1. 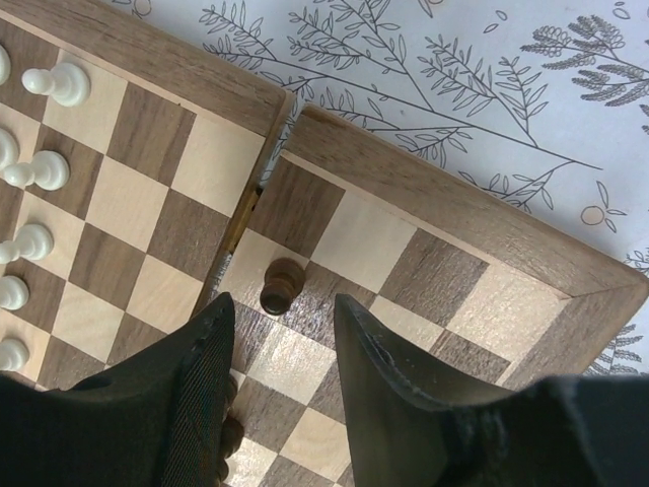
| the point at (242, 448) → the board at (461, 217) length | 14.2 centimetres. |
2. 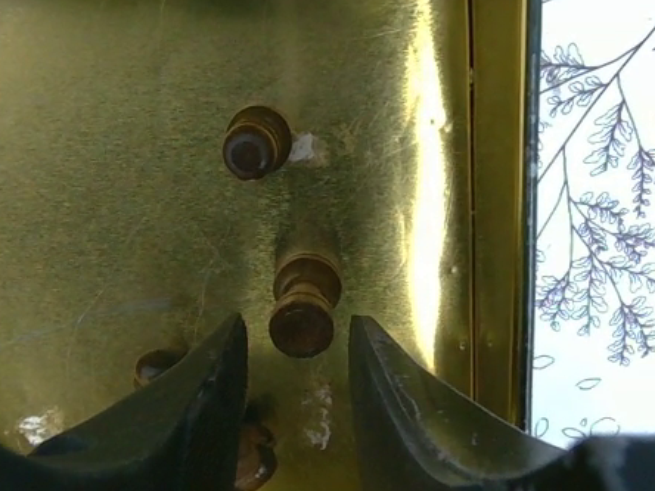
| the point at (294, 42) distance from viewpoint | 14.5 centimetres. |
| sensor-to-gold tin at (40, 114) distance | 14.9 centimetres. |
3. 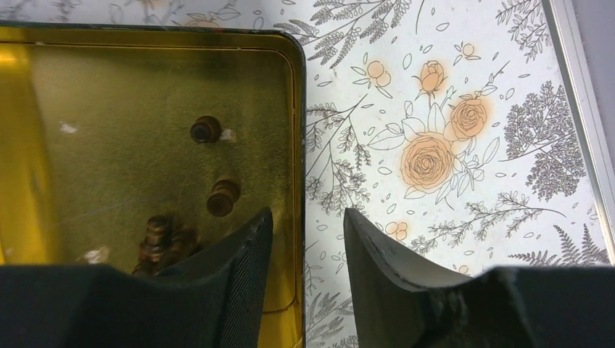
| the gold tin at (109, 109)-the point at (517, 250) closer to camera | The gold tin at (109, 109). |
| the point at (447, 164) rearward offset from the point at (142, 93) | 4.4 centimetres. |
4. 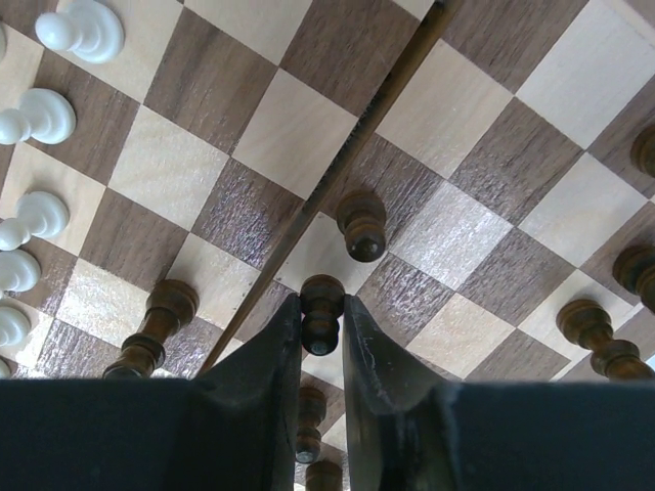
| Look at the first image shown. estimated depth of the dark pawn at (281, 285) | 15.9 centimetres. |
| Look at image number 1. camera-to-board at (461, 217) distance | 16.4 centimetres. |
